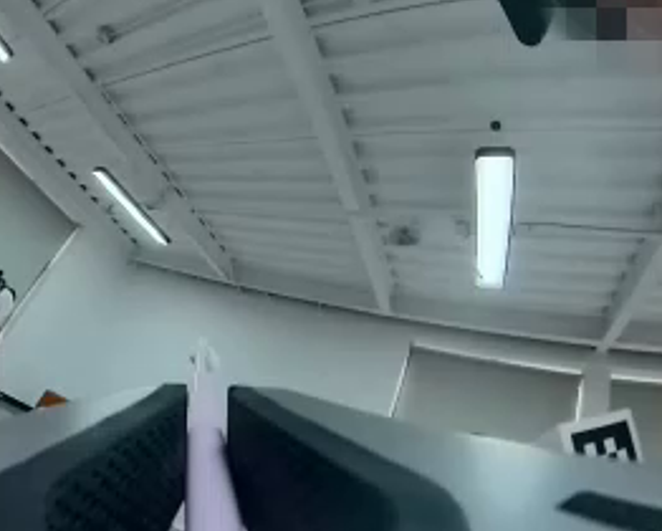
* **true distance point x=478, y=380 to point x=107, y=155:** 4.3 m
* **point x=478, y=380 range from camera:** 3.7 m
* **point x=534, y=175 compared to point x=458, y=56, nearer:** Point x=458, y=56
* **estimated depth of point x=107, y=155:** 3.4 m
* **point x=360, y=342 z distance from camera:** 4.0 m
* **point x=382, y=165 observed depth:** 2.5 m
